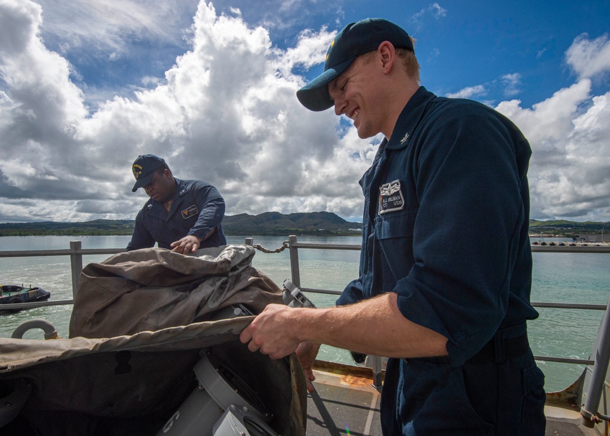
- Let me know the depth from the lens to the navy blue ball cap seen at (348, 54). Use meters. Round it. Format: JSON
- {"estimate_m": 0.81}
